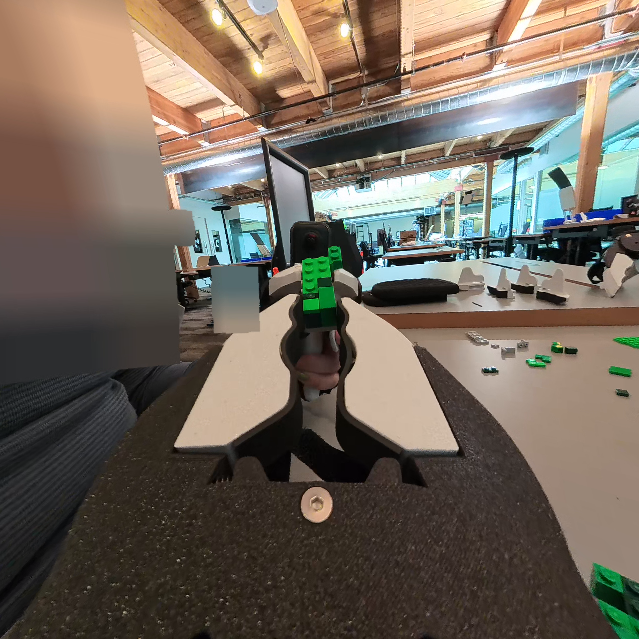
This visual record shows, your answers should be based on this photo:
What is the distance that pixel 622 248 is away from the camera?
1.642 feet

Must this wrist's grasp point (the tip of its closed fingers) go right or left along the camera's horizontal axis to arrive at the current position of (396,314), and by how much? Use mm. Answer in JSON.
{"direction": "right", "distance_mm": 150}

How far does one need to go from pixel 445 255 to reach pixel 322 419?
112.77 inches

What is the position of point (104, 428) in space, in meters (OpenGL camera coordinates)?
(-0.168, -0.085, -0.209)

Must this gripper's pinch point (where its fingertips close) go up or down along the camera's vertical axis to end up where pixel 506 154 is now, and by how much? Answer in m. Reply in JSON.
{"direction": "up", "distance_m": 2.283}

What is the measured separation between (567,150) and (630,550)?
7160 mm

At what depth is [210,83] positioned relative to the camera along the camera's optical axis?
3436 millimetres

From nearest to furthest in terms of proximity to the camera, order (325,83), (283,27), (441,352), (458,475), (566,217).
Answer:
(458,475), (441,352), (283,27), (566,217), (325,83)

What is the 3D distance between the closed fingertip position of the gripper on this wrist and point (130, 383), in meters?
0.311

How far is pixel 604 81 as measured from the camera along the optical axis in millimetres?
3538

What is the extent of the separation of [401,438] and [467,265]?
1.395m

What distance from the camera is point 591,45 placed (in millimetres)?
3355

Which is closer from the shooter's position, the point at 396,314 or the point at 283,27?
the point at 396,314

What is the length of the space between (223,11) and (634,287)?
4.126 meters

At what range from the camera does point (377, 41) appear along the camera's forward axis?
3.542 metres

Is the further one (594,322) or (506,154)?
(506,154)

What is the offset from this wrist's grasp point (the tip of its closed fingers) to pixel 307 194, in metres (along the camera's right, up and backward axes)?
(-0.038, 0.380, -0.691)

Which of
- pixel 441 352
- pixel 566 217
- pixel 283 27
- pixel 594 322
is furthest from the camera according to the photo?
pixel 566 217

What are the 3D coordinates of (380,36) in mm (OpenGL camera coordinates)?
(782, 3646, -3453)

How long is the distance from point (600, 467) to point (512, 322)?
1.088ft

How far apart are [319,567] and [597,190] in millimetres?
6693

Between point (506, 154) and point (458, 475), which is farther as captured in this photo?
point (506, 154)

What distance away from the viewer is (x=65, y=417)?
7.16 inches

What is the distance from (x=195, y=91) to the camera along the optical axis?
4.107 meters

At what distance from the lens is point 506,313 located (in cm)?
46.7

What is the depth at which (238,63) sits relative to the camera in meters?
3.667

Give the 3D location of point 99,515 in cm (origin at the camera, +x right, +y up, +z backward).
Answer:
(-4.2, -3.7, -5.1)
